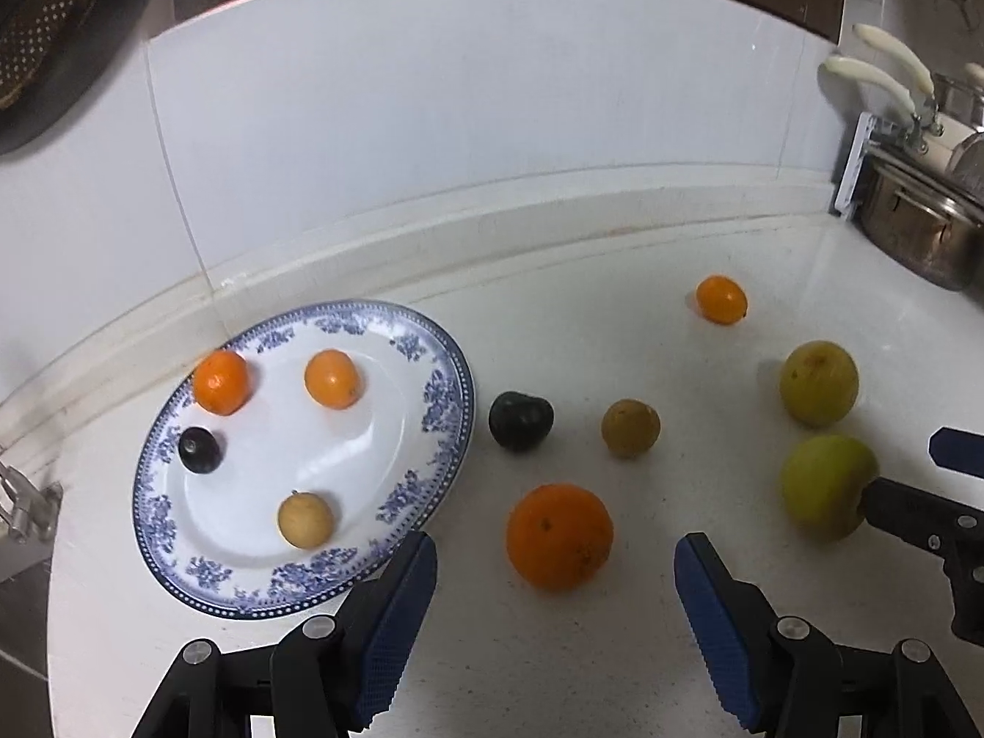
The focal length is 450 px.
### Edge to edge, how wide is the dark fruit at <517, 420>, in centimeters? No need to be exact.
3

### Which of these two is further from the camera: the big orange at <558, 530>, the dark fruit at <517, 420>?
dark fruit

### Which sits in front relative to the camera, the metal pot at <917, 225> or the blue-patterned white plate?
blue-patterned white plate

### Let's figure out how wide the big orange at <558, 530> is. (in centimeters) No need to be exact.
4

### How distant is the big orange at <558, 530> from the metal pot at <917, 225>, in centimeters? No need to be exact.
57

